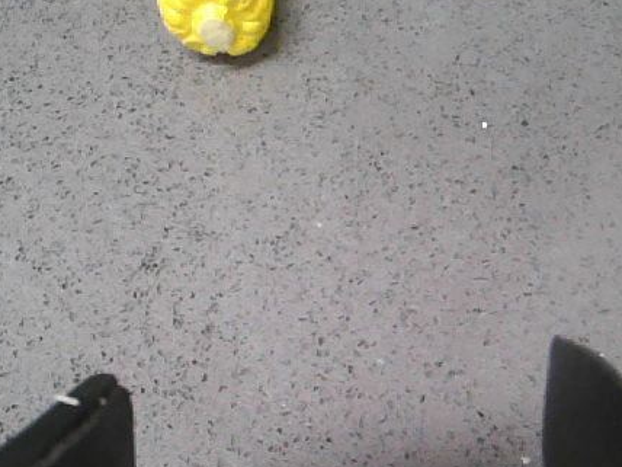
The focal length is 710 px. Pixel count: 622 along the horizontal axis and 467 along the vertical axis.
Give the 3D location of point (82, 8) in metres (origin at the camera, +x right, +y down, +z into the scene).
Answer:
(-0.108, -0.107, 0.343)

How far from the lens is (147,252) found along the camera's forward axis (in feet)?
0.913

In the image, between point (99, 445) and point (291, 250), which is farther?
point (291, 250)

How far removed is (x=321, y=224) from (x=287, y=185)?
23 millimetres

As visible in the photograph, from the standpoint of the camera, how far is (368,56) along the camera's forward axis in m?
0.329

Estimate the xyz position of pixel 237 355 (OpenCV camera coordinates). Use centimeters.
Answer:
(-2.6, 4.4, 25.8)

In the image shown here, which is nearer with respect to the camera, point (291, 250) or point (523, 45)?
point (291, 250)

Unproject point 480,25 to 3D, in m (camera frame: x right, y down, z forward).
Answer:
(0.081, -0.099, 0.339)

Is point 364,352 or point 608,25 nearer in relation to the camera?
point 364,352

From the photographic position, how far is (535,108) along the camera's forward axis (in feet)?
1.029

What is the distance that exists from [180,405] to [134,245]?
0.067 metres

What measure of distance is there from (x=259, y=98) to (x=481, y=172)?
10.2cm

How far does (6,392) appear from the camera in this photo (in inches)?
9.91

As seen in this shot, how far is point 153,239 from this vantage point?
281 millimetres

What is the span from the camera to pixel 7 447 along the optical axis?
0.091m

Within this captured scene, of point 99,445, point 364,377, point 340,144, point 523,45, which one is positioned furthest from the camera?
point 523,45

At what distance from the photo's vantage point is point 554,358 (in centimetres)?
25.5

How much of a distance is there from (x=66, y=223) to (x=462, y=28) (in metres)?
0.199

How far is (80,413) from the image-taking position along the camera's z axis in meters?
0.098

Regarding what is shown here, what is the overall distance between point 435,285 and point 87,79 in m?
0.178

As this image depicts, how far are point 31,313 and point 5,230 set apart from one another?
0.039 m

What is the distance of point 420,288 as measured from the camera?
27.0 cm

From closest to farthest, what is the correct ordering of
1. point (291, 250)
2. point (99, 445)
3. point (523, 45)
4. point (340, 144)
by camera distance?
point (99, 445) < point (291, 250) < point (340, 144) < point (523, 45)
